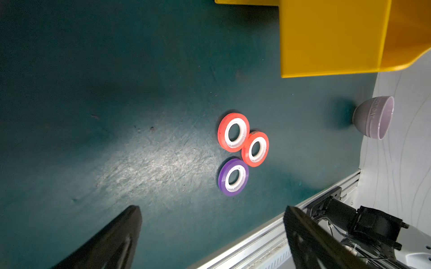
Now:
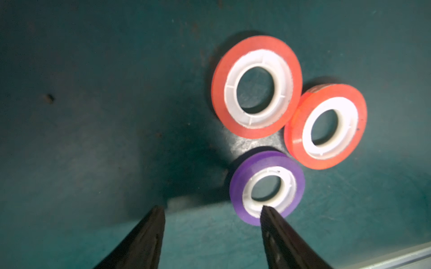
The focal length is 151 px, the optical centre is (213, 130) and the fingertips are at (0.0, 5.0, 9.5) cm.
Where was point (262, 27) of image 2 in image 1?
[237, 108]
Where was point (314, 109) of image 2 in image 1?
[253, 141]
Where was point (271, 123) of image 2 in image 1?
[238, 146]
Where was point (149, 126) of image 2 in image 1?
[192, 144]
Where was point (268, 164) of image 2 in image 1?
[236, 164]
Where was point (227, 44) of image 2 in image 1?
[225, 113]
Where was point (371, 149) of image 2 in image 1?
[270, 159]
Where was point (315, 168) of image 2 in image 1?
[252, 166]
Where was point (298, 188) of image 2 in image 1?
[246, 177]
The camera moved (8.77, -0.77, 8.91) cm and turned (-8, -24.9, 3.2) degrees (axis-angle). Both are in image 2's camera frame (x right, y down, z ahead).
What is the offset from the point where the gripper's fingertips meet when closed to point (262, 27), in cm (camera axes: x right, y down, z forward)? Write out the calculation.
Same point in image 1: (237, 108)
Lens distortion: small
With the camera's turn undone = (237, 108) rotated by (8, 24.9, -3.2) degrees = (315, 75)
Parallax in x = 315 - 262 = 53 px
Pixels from centre = 315 - 213 = 102 px
Depth = (focal length * move right - pixels from centre * move ahead) / parallax = (151 * 8.77 - 102 * 8.91) / 53 = (1324.27 - 908.82) / 53 = 415.45 / 53 = 7.8 cm
Right of the camera ~ 2.5 cm
Down from the camera ~ -5.0 cm
Offset = (right, down, depth) - fingertips = (2.5, -5.0, 7.8) - (0.0, 5.0, 9.5) = (2.5, -10.0, -1.7) cm
Would the fingertips close on that exact spot? no
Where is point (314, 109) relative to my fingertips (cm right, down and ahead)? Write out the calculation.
Same point in image 1: (253, 141)
Lens distortion: small, but non-square pixels can throw off triangulation
Depth ~ 8.9 cm
Right of the camera = (x - centre x) * depth / focal length = (314 - 213) * 8.9 / 151 = 6.0 cm
Down from the camera = (y - centre y) * depth / focal length = (109 - 130) * 8.9 / 151 = -1.2 cm
Offset = (right, down, depth) - fingertips = (6.0, -1.2, 8.9) - (0.0, 5.0, 9.5) = (6.0, -6.2, -0.6) cm
Would the fingertips close on that exact spot? no
